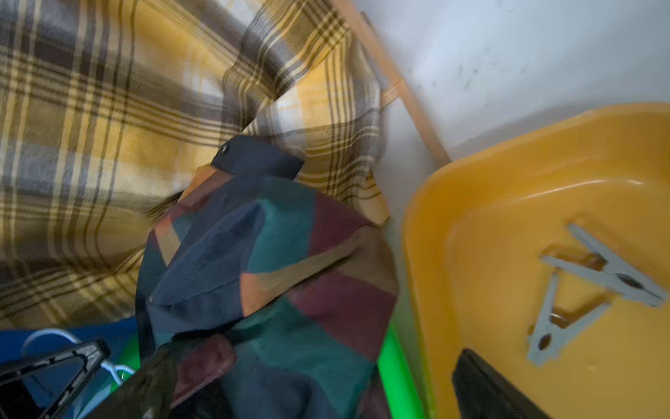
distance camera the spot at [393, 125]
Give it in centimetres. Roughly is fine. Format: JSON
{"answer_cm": 32}
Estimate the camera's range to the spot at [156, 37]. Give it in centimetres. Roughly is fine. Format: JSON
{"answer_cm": 27}
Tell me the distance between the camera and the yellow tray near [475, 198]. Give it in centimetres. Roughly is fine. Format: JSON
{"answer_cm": 23}
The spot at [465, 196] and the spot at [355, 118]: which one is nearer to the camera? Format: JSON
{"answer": "spot at [465, 196]"}
